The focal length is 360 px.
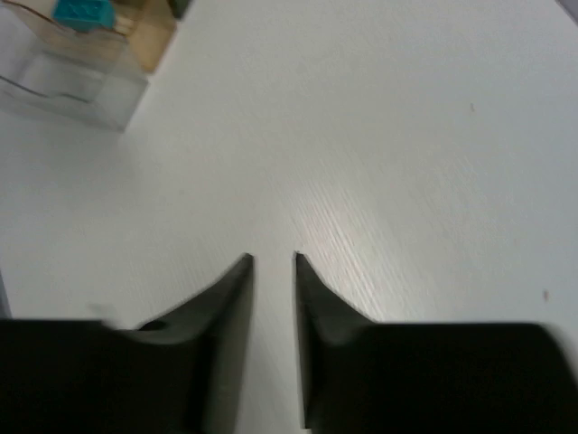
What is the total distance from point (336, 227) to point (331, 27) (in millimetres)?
248

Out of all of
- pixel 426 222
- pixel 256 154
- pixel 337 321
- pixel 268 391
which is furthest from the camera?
pixel 256 154

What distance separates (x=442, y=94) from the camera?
393mm

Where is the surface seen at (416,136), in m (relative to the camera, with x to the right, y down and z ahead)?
(0.138, -0.093, 0.382)

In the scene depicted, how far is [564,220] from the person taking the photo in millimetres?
352

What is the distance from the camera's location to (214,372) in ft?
0.257

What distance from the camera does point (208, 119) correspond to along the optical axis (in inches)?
15.69

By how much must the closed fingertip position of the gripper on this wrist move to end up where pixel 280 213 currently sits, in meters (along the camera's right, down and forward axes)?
(-0.003, -0.025, 0.217)

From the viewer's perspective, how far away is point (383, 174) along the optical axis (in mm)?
372

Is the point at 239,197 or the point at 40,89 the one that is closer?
the point at 239,197

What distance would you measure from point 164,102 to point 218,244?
182 mm

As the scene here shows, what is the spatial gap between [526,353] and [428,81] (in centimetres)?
42.6

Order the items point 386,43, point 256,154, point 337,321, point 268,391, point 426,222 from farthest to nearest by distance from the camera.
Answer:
point 386,43, point 256,154, point 426,222, point 268,391, point 337,321

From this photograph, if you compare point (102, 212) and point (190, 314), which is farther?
point (102, 212)

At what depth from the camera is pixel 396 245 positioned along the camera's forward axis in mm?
353

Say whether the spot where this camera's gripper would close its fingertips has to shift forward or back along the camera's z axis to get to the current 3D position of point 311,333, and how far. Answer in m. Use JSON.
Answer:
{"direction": "back", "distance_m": 0.069}

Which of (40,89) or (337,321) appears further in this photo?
(40,89)

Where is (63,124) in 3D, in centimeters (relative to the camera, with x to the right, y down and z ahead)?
(-26.1, -11.3, 40.5)

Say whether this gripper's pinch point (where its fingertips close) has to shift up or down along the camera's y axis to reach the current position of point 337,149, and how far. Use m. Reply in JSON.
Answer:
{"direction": "up", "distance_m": 0.095}

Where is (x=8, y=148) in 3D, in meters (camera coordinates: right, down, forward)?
(-0.322, -0.084, 0.401)

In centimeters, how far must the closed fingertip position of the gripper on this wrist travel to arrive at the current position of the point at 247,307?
2.2

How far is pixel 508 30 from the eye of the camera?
0.410 metres

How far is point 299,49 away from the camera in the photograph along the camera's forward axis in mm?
417

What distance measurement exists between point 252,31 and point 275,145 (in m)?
0.156

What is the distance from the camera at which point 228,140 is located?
1.282 feet

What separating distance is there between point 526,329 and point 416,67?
43.3cm

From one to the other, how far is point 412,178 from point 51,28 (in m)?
0.427
